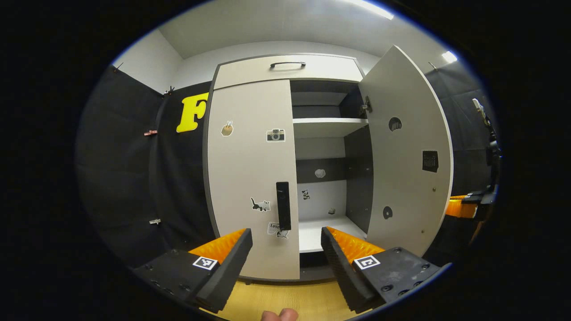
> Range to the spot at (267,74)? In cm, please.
37.4 centimetres
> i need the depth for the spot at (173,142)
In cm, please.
74.3 centimetres
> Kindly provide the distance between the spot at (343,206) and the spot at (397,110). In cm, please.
58.8 centimetres
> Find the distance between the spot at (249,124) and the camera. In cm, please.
37.2 centimetres
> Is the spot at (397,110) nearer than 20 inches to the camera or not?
Yes
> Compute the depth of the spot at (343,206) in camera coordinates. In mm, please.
659 millimetres
